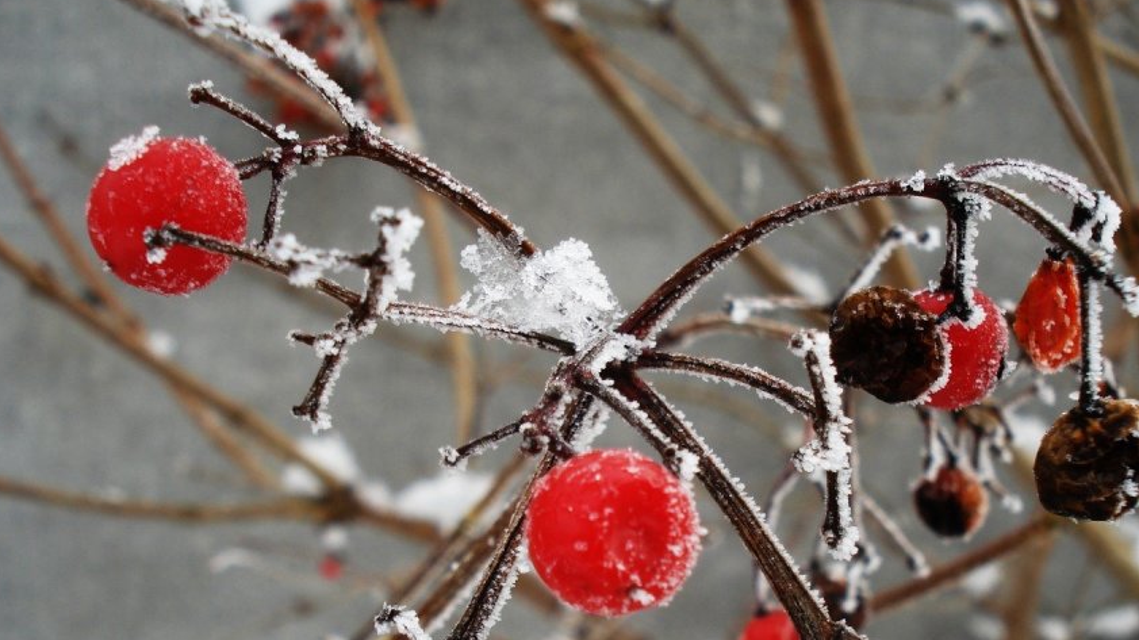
> What distance is the berry cluster @ (637, 495) from the camera at? In inches, please. Return JSON.
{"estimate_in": 3}
> Depth of the small red berry @ (612, 532) from the viewer? In inches, please. Return JSON.
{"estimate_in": 3}
> Estimate the camera's range to the frost crystal @ (539, 290). In inches, please. Return JSON.
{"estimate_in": 3}
